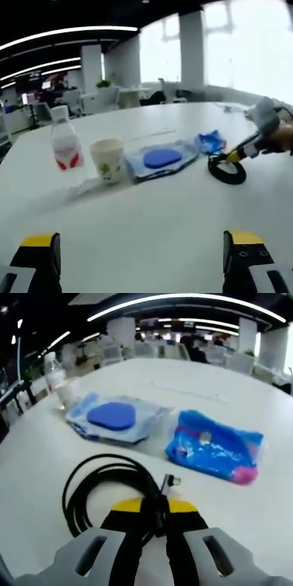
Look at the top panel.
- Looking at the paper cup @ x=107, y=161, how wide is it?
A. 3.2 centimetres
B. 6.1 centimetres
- B
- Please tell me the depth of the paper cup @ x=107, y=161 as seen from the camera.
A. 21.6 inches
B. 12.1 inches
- B
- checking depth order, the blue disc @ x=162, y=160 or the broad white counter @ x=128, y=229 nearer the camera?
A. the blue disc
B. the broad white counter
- B
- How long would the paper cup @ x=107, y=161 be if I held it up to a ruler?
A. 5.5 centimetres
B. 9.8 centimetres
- B
